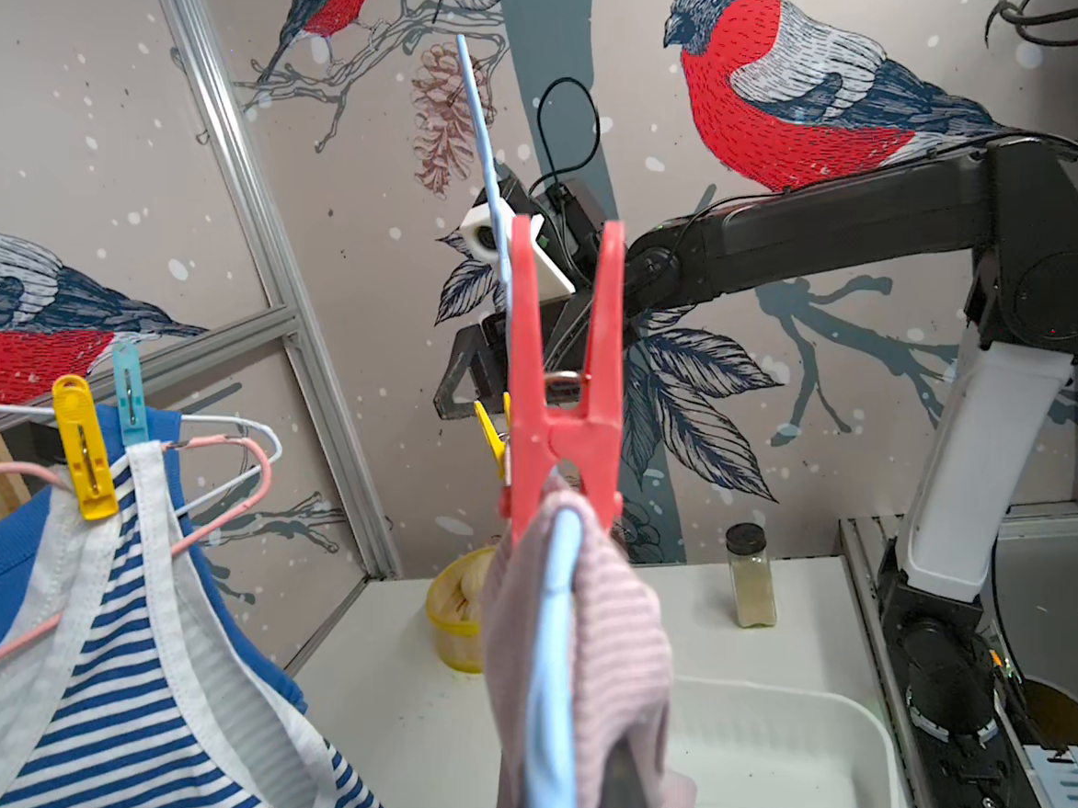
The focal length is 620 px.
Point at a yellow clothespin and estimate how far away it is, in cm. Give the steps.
Location: (75, 415)
Endpoints: (65, 376), (103, 517)
Size in the image = √((103 − 65)² + (517 − 376)²) = 146 px
Actual size ≈ 5.8 cm
Depth = focal length × actual size / size in the image = 620 × 5.8 / 146 = 24.6 cm
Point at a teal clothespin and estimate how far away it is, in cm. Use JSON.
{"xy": [131, 396], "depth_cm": 35.4}
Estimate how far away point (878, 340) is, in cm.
76.0
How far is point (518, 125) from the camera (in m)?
0.766
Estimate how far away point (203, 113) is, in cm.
82.4
